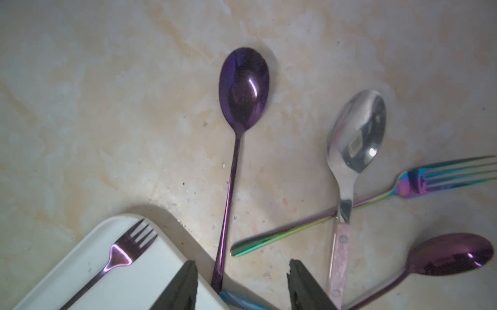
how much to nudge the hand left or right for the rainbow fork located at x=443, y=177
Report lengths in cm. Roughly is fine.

Right by 16 centimetres.

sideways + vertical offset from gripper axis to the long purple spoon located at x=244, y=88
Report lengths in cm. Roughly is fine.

Left by 0 centimetres; up by 7 centimetres.

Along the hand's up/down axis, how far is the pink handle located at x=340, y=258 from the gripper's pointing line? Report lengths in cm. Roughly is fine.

Down by 5 centimetres.

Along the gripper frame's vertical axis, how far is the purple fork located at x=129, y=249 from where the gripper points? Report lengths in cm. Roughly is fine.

Down by 4 centimetres.

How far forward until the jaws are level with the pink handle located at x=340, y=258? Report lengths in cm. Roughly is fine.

4 centimetres.

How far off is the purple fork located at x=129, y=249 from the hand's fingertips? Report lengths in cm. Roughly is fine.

12 centimetres.

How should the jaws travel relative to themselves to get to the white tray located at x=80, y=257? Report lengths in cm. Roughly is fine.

Left by 15 centimetres; down by 6 centimetres; forward by 4 centimetres.

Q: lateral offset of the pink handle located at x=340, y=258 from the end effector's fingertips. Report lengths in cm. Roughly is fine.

Right by 8 centimetres.

